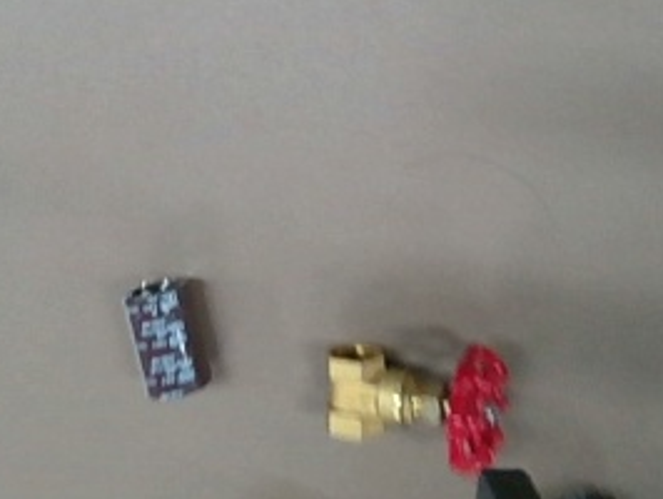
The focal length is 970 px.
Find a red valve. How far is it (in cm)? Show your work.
Pixel: (479, 392)
Endpoints: (468, 473), (485, 347)
Size in pixels = sqrt((485 - 468)^2 + (473 - 347)^2) = 127 px
Actual size ≈ 4.9 cm
Distance from the camera = focal length * actual size / size in pixels = 970 * 4.9 / 127 = 37.4 cm
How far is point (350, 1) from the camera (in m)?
0.402
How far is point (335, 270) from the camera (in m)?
0.419
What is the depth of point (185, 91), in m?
0.423
